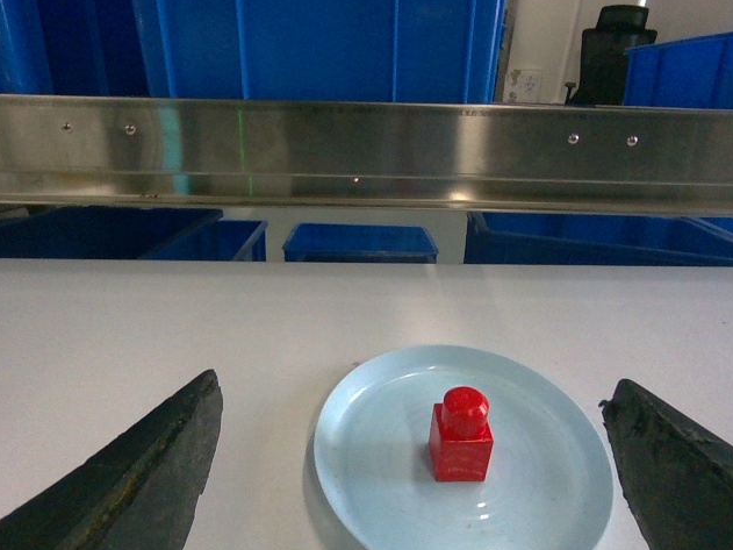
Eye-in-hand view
What depth would a depth sensor at the camera report for the red block at <460, 436>? Answer in a sentence.
Answer: It's roughly 0.276 m from the lens.
Depth estimate for the pale blue plate at <365, 449>, please. Answer in a sentence.
Answer: That's 0.311 m.
The surface at <287, 490> is how far from the camera? Tell me briefly.
Answer: Roughly 0.286 m from the viewpoint.
am i right that the surface at <429, 466> is further from camera than the surface at <317, 306>
(yes/no)
Answer: No.
Is the surface at <577, 350> more than 0.7 m from where the picture was taken? (yes/no)
Answer: No.
How far does the camera sit from the surface at <71, 455>? Tell me briefly.
Answer: About 0.309 m.
